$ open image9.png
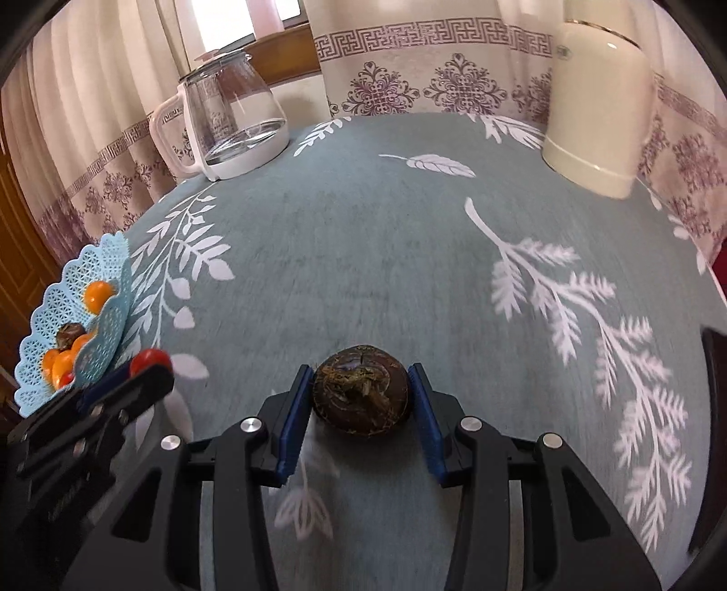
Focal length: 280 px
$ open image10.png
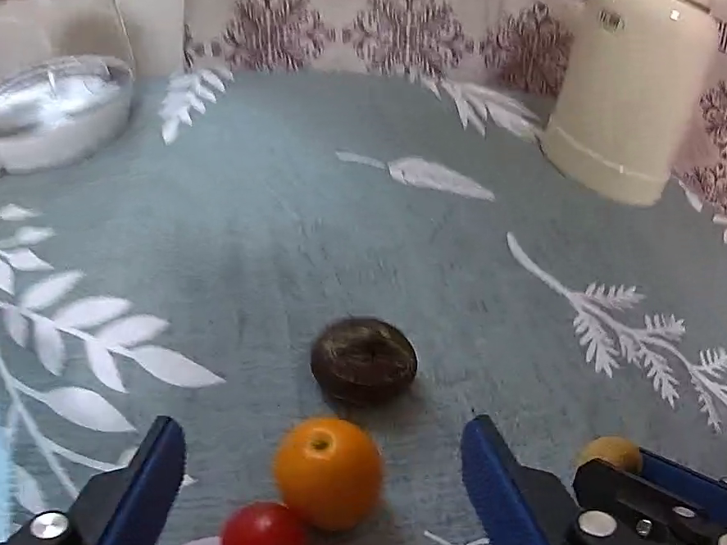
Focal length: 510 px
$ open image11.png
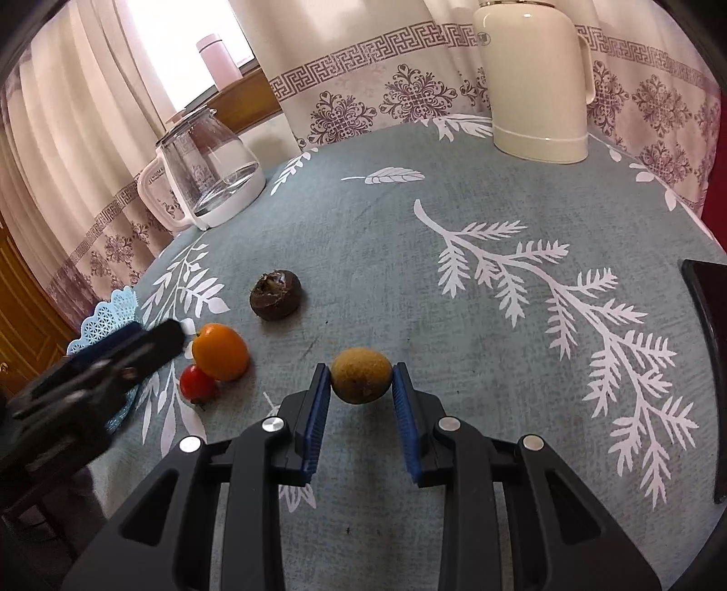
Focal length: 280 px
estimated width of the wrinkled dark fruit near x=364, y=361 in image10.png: 1.7 inches
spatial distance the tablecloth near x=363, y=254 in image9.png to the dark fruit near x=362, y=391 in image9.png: 4.2 inches
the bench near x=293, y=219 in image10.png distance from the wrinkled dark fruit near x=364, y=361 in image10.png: 4.8 inches
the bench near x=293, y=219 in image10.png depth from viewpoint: 11.4 inches
